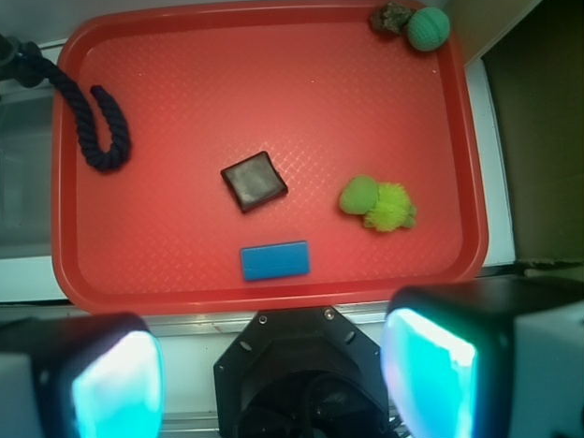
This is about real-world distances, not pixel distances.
d(point 518,170, point 78,297)	445 mm.
distance camera to point 118,292	285 mm.
direct distance point 118,292–point 45,154	171 mm.
d(point 305,165, point 512,272)	240 mm.
shallower of point 78,297 and point 223,79	Point 78,297.
viewer distance to point 518,170	306 mm.
